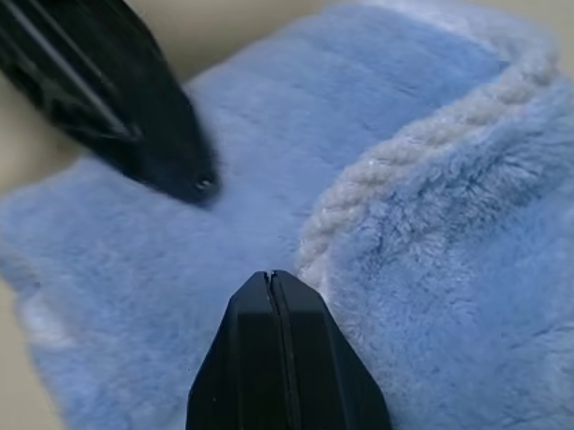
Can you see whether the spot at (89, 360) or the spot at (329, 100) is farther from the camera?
The spot at (329, 100)

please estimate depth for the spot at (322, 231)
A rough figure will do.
131 millimeters

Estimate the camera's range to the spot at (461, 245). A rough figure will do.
133 millimeters

